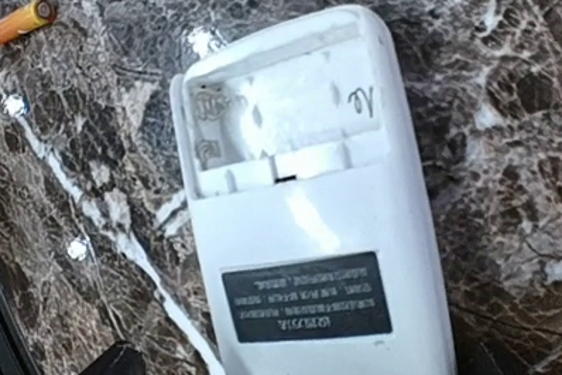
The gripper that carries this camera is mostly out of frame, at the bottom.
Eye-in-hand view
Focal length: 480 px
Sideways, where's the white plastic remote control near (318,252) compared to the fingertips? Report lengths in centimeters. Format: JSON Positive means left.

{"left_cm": -0.2}

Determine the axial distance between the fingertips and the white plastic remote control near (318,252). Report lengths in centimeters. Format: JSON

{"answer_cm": 1.2}

